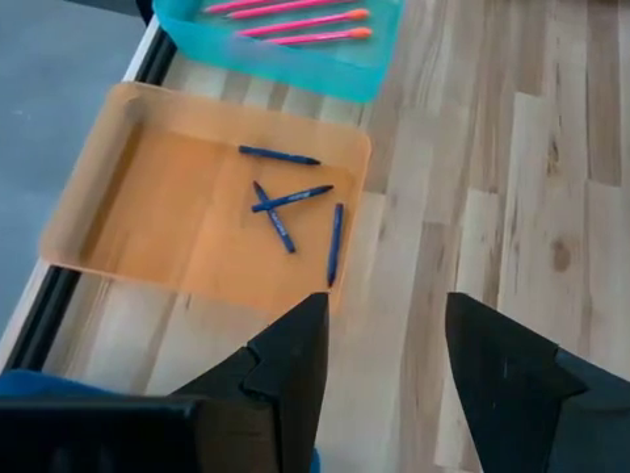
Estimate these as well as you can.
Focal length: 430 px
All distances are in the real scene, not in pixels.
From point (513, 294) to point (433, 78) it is 27.6 cm.
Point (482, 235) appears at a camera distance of 44.1 cm.
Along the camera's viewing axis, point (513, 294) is 41.8 cm out.
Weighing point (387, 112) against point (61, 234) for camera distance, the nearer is point (61, 234).
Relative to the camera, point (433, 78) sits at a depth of 50.9 cm.
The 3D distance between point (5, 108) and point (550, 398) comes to 186.4 cm.
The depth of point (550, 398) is 5.9 cm.
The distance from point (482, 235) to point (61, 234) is 40.4 cm.
